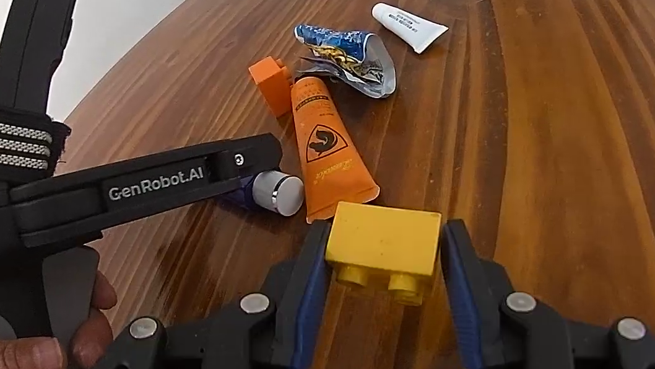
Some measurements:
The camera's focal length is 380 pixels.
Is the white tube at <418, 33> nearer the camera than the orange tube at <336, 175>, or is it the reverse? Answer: The orange tube
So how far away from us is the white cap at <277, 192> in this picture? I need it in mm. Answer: 181 mm
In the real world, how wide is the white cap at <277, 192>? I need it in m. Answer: 0.027 m
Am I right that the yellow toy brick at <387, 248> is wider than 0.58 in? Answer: Yes
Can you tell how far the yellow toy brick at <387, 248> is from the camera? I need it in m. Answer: 0.104 m
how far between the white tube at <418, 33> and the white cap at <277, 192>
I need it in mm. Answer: 157 mm
